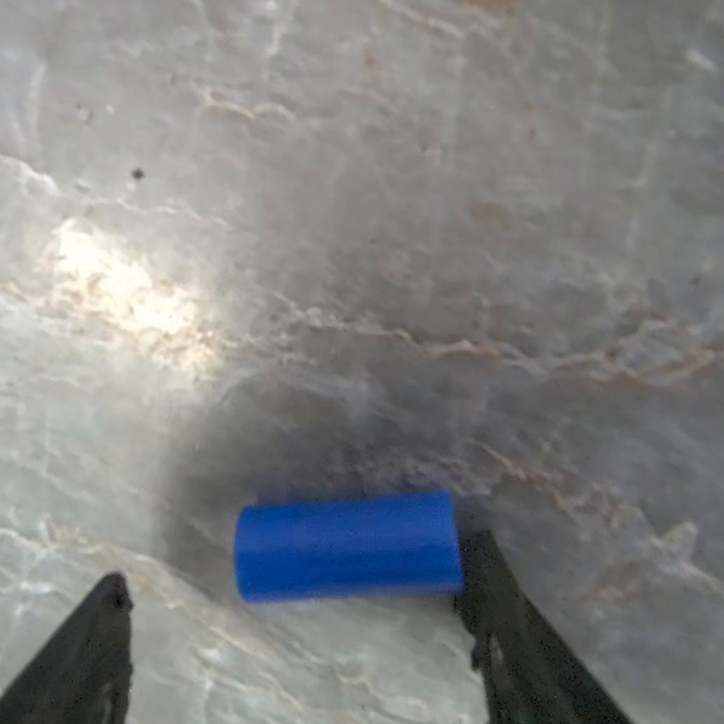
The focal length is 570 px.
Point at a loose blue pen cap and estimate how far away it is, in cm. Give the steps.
Position in the image: (346, 547)
Edge pixels: (234, 557), (458, 541)
Span in pixels = √((458 − 234)² + (557 − 541)²) = 225 px
Real span ≈ 3.4 cm
Depth = focal length × real span ÷ span in pixels = 570 × 3.4 ÷ 225 = 8.6 cm
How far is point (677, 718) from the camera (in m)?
0.097
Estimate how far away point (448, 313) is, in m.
0.085
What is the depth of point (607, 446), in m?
0.087
